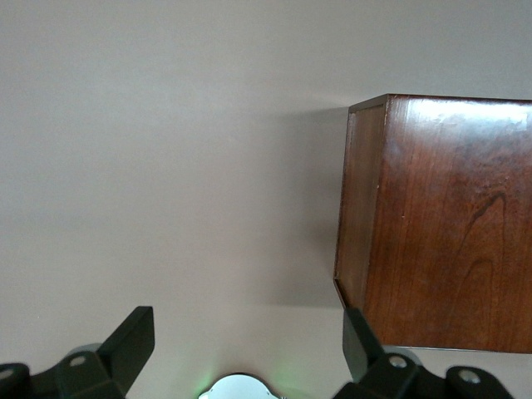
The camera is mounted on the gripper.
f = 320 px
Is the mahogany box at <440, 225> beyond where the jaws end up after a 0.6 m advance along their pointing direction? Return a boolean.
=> False
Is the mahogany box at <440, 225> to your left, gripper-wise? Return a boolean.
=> False
